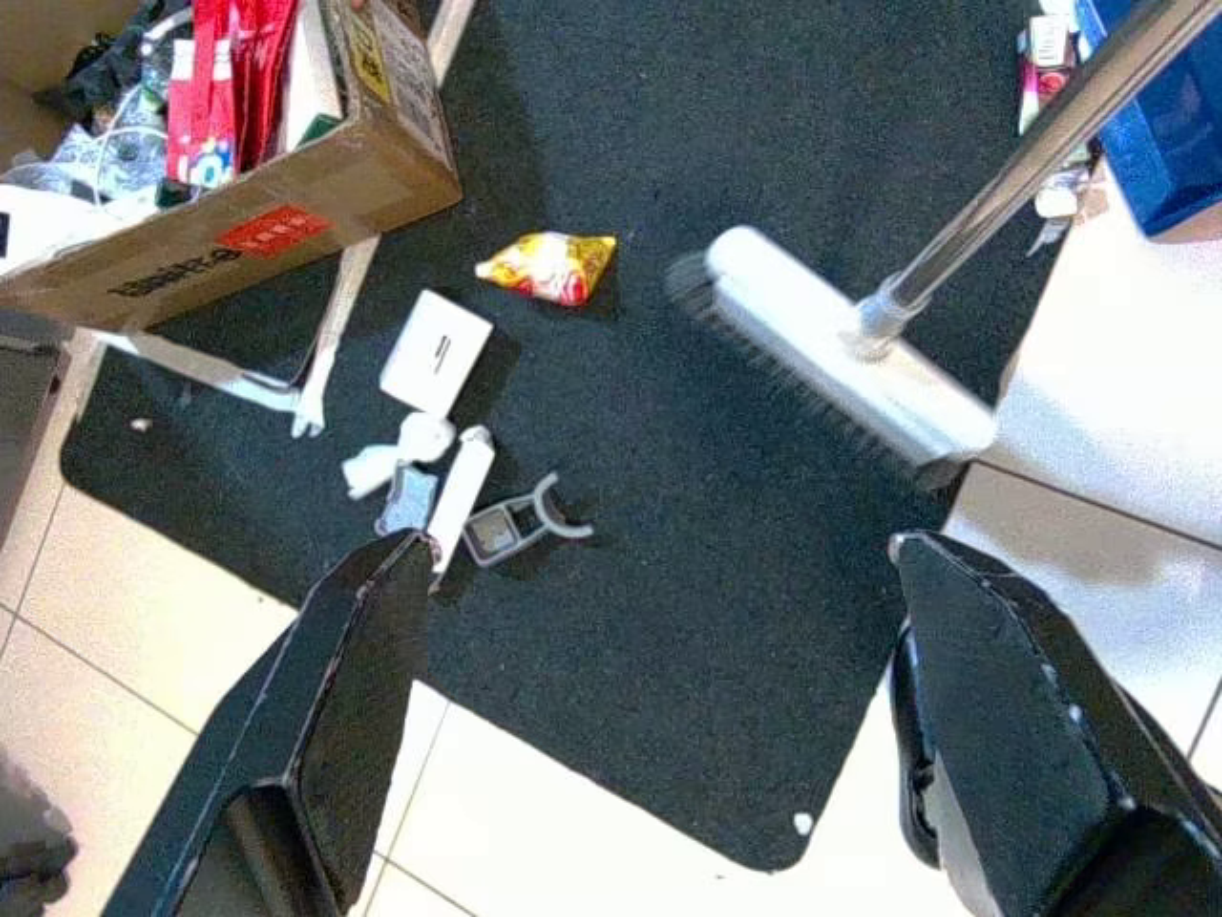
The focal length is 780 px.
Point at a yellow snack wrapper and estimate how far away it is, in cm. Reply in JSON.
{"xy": [548, 268], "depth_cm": 71.0}
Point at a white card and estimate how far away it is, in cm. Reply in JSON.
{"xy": [434, 350], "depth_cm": 72.0}
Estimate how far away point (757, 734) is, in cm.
67.8
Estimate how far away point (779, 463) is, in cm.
68.6
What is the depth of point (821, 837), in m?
0.66
